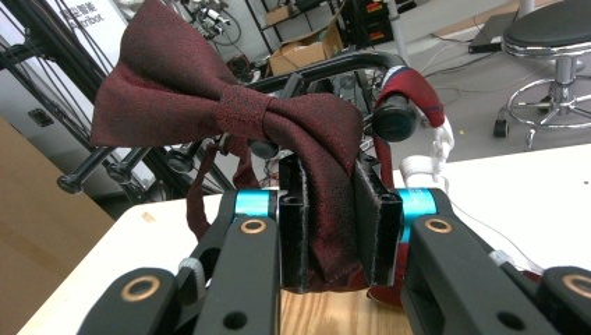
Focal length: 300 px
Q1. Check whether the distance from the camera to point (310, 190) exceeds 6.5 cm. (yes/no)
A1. yes

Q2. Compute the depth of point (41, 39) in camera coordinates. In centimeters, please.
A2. around 94.7 cm

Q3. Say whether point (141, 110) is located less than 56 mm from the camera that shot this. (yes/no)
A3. no

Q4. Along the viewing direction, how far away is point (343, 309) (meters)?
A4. around 0.236 m

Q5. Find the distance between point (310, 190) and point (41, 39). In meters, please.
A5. around 1.247 m

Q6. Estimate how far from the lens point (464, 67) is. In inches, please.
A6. around 67.0 in

